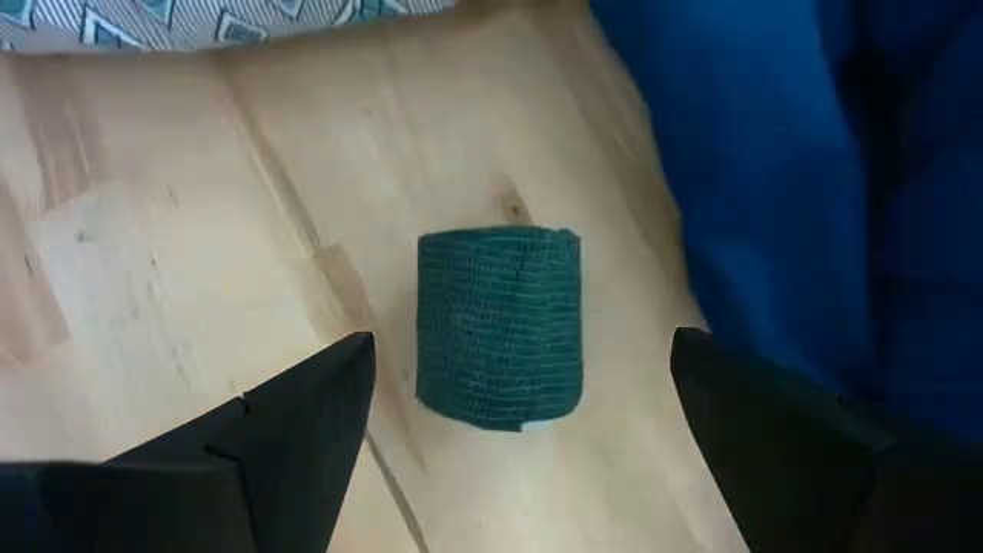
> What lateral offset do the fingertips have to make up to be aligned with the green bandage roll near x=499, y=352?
0.8 centimetres to the left.
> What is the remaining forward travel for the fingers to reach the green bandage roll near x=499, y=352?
1.4 centimetres.
